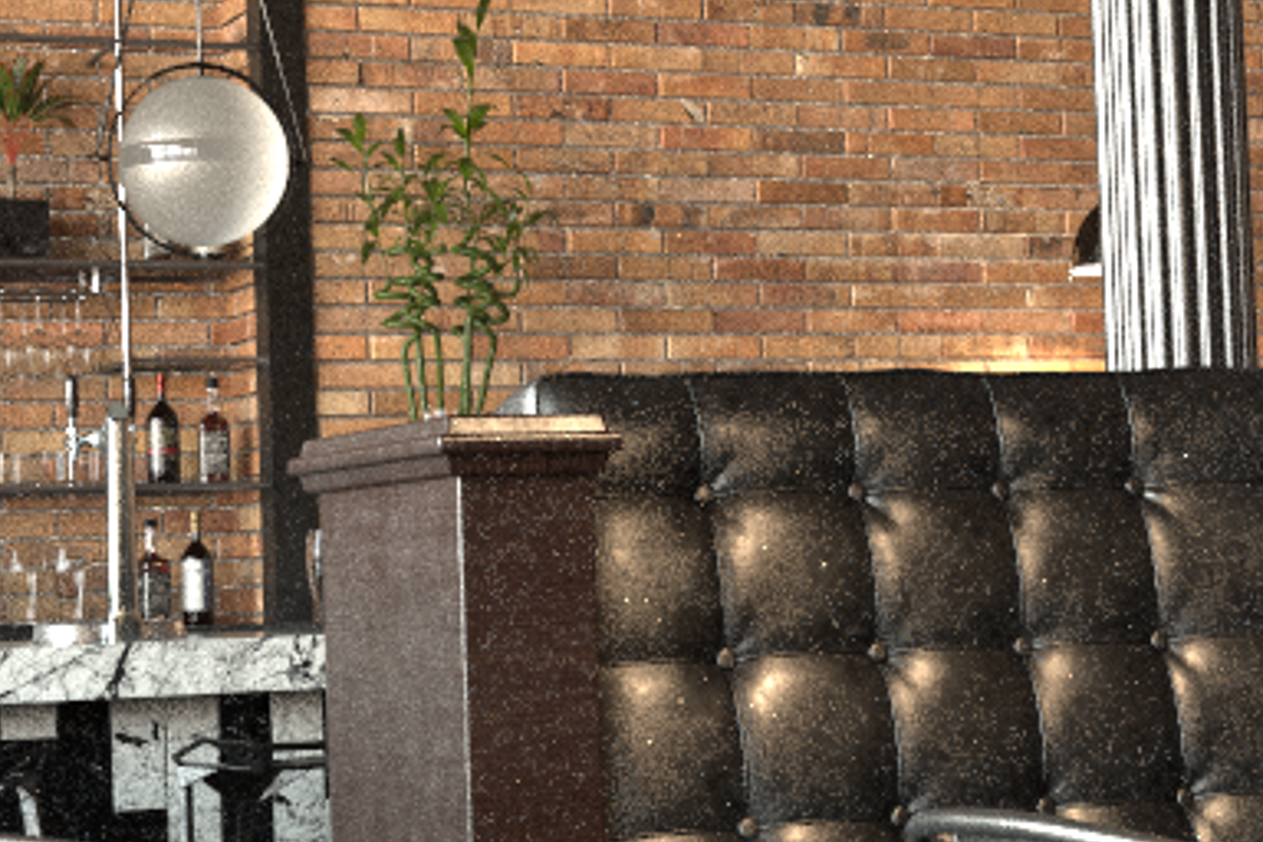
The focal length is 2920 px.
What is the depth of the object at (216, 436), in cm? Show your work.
Edges: (213, 375), (213, 484)
Real span ≈ 28.7 cm
Span in pixels = 484 - 375 = 109 px
Depth = focal length * real span / span in pixels = 2920 * 28.7 / 109 = 768.8 cm
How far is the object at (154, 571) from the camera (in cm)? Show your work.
Edges: (156, 517), (156, 623)
Real span ≈ 27.7 cm
Span in pixels = 623 - 517 = 106 px
Depth = focal length * real span / span in pixels = 2920 * 27.7 / 106 = 763.1 cm
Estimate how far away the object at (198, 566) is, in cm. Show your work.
Edges: (194, 517), (198, 629)
Real span ≈ 29.4 cm
Span in pixels = sqrt((198 - 194)^2 + (629 - 517)^2) = 112 px
Depth = focal length * real span / span in pixels = 2920 * 29.4 / 112 = 766.5 cm
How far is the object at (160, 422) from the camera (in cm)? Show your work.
Edges: (160, 373), (165, 485)
Real span ≈ 29.2 cm
Span in pixels = sqrt((165 - 160)^2 + (485 - 373)^2) = 112 px
Depth = focal length * real span / span in pixels = 2920 * 29.2 / 112 = 761.3 cm
